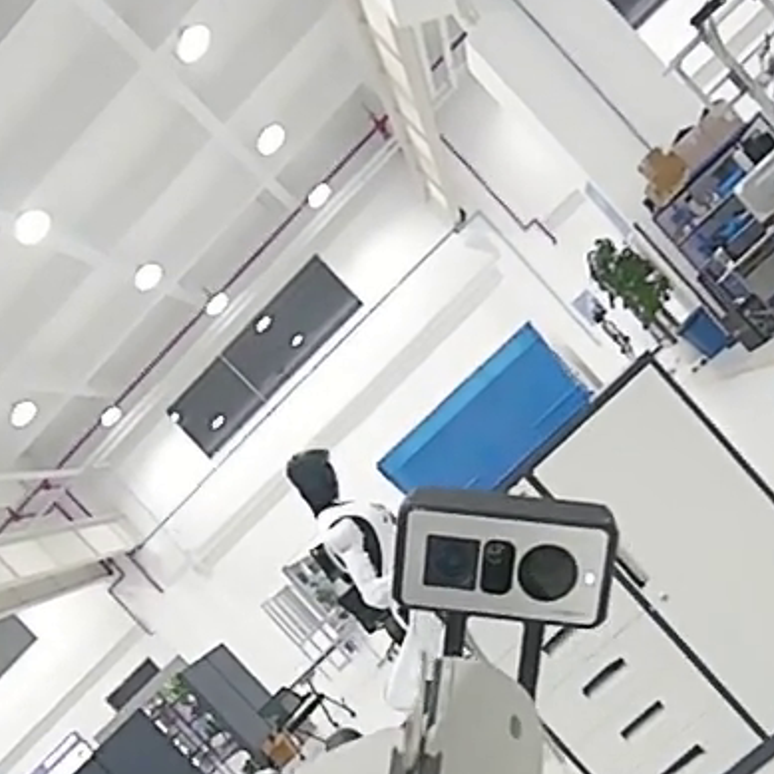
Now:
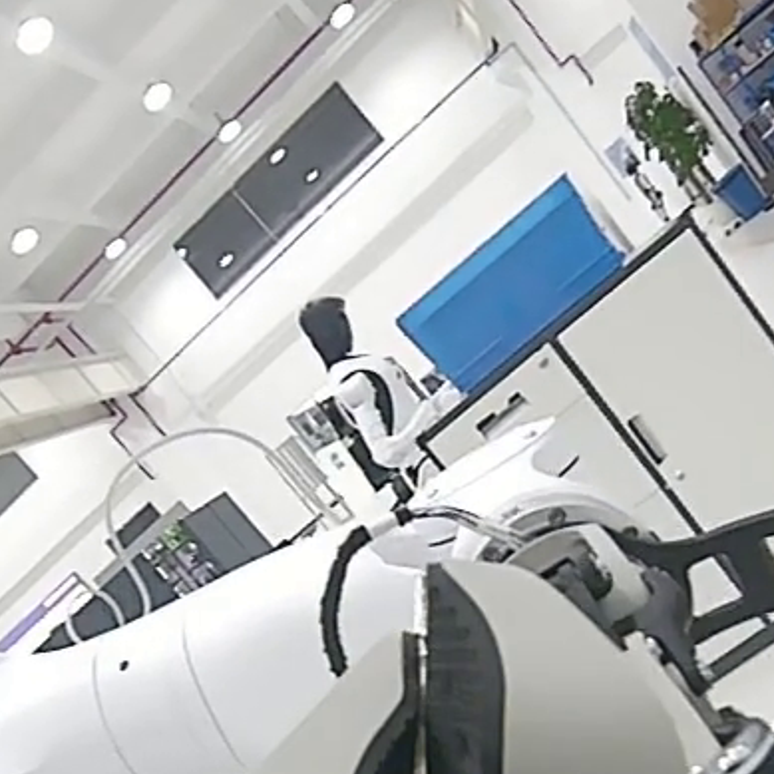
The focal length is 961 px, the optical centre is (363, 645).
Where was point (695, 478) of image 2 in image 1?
[676, 598]
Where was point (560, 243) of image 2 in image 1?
[529, 385]
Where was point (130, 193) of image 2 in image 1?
[124, 365]
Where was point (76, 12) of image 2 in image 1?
[71, 205]
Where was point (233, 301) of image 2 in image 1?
[226, 459]
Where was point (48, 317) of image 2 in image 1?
[47, 483]
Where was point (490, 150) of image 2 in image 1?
[463, 308]
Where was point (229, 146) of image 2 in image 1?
[217, 317]
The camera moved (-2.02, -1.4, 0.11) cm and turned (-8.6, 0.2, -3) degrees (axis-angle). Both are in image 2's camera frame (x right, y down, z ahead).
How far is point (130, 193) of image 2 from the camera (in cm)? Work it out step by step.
Same point in image 1: (124, 365)
Lens distortion: too large to triangulate
Estimated depth ≈ 608.2 cm
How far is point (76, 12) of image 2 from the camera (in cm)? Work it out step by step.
Same point in image 1: (71, 205)
Lens distortion: too large to triangulate
Estimated depth ≈ 458.0 cm
